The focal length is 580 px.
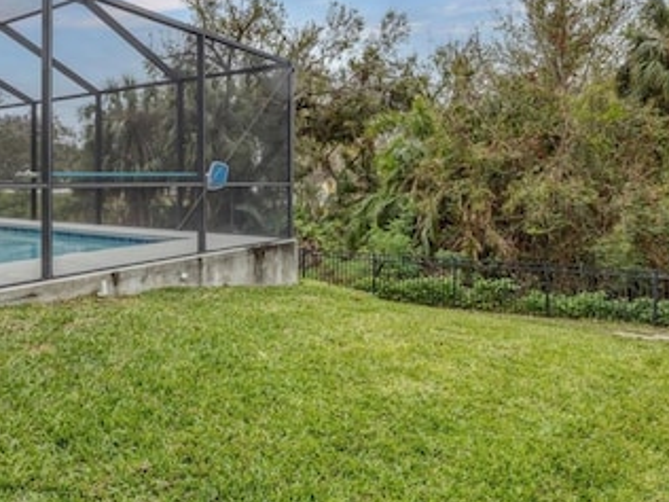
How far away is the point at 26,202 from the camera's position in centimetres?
575

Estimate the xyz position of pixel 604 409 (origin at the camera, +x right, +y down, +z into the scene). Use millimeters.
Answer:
(1688, 982, 4106)

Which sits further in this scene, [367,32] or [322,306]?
[367,32]

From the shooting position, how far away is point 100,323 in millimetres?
4807

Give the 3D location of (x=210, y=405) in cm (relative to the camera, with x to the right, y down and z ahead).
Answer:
(-72, 87, 339)

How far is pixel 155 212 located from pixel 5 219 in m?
2.24

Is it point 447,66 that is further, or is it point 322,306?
point 447,66

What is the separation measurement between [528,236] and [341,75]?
726 centimetres

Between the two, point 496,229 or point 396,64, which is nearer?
point 496,229

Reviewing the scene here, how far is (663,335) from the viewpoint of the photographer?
363 inches

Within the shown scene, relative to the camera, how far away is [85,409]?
311cm

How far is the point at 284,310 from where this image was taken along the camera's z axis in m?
6.27

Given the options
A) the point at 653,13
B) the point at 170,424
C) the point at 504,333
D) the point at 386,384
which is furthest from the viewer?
the point at 653,13

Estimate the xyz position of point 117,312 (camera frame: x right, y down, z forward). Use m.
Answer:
(-2.01, 0.55, 5.27)

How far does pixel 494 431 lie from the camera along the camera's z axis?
350 centimetres

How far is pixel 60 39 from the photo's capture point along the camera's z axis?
5.95 meters

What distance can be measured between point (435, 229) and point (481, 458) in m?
10.3

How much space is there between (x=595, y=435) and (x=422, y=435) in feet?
3.44

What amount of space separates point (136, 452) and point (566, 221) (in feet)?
35.6

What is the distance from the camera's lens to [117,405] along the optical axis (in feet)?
10.5

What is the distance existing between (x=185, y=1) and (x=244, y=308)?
1298cm

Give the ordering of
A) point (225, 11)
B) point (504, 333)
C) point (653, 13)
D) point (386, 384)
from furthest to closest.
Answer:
point (225, 11) > point (653, 13) > point (504, 333) > point (386, 384)

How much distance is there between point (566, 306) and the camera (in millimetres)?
11108
